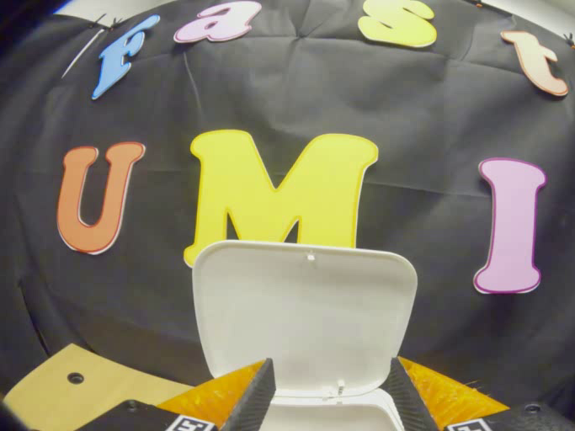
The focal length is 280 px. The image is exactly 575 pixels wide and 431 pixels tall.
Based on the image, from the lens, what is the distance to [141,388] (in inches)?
17.99

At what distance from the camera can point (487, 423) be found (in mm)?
41

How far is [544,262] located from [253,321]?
573 millimetres

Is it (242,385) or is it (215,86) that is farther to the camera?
(215,86)

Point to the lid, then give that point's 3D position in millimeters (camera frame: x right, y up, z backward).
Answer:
(305, 316), at (12, -92, -206)

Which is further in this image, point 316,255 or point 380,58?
point 380,58

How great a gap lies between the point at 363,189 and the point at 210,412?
1.409 feet

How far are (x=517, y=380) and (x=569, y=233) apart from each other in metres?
0.446

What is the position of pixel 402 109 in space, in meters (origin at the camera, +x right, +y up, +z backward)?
(0.208, 0.238, -0.449)

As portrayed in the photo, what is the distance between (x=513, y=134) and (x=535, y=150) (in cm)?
6.3

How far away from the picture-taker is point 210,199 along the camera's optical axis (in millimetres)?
485

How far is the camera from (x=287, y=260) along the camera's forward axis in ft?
0.653

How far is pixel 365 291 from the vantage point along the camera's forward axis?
200 mm

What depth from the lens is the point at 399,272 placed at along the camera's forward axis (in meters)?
0.196

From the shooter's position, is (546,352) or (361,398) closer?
(361,398)

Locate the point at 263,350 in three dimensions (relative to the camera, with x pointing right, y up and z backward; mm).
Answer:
(-26, -134, -212)

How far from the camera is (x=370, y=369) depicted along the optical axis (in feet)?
0.699

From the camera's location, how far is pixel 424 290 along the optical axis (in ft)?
1.351
